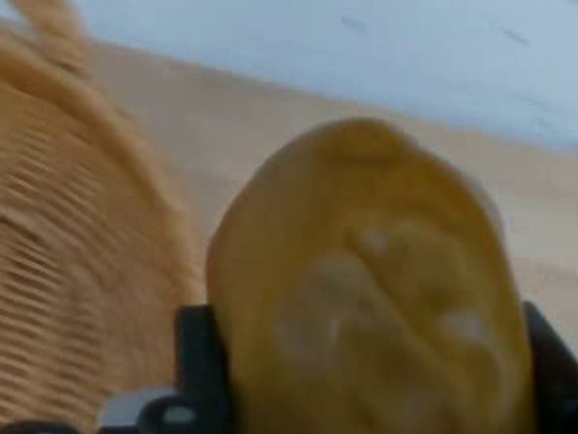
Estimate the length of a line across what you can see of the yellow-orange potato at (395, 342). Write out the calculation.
Physical size ≈ 3.9 cm
Endpoints: (230, 384), (522, 310)
Size in the image = √((522 - 230)² + (384 - 310)²) = 301 px
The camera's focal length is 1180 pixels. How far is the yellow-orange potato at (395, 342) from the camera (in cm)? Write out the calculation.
Depth = focal length × physical size / size in the image = 1180 × 3.9 / 301 = 15.3 cm
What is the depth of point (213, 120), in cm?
49.0
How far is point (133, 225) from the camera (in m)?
0.418
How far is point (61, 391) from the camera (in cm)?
43.4
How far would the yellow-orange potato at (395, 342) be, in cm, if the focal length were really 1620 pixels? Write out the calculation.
Depth = focal length × physical size / size in the image = 1620 × 3.9 / 301 = 21.0 cm
